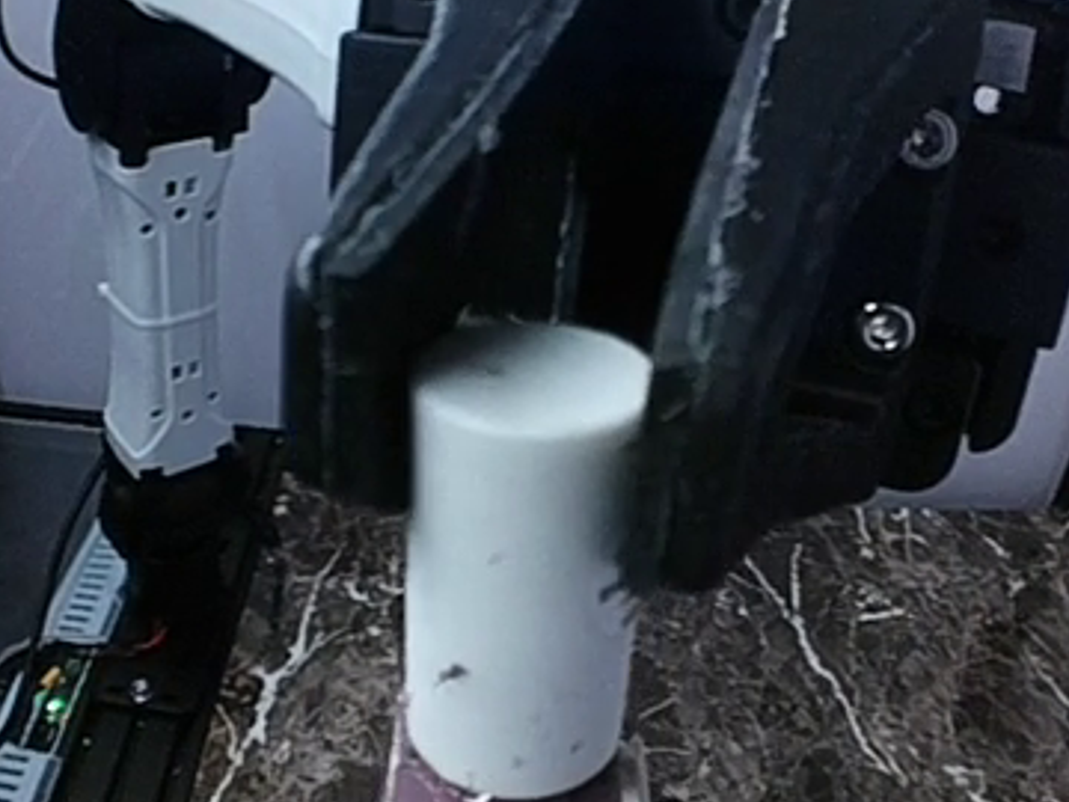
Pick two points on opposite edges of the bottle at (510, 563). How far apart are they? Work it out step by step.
True size ≈ 1.4 cm
Edge pixels: (409, 559), (619, 568)
Size in the image = √((619 - 409)² + (568 - 559)²) = 210 px
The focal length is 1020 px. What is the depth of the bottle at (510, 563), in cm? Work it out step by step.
Distance from the camera = focal length × true size / size in the image = 1020 × 1.4 / 210 = 6.8 cm
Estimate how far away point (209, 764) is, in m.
0.53
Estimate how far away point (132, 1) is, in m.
0.40
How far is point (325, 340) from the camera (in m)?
0.06
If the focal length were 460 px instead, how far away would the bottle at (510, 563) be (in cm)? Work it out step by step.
Distance from the camera = focal length × true size / size in the image = 460 × 1.4 / 210 = 3.1 cm
